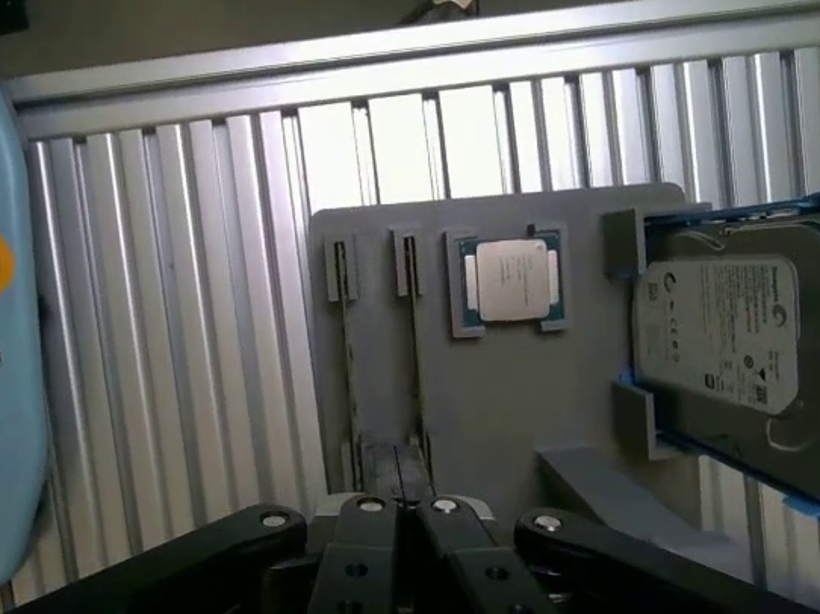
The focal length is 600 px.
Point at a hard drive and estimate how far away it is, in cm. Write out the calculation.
Location: (725, 331)
Opposite edges: (729, 210), (729, 463)
Size in the image = 463 - 210 = 253 px
True size ≈ 10.7 cm
Distance from the camera = focal length · true size / size in the image = 600 · 10.7 / 253 = 25.4 cm
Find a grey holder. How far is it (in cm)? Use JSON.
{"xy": [510, 427], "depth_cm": 33.3}
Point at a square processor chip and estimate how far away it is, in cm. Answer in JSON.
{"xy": [513, 279], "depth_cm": 31.5}
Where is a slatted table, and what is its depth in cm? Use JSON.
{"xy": [194, 319], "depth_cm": 34.2}
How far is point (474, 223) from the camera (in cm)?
32.9
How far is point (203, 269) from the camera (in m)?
0.344
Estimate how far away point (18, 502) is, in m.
0.306
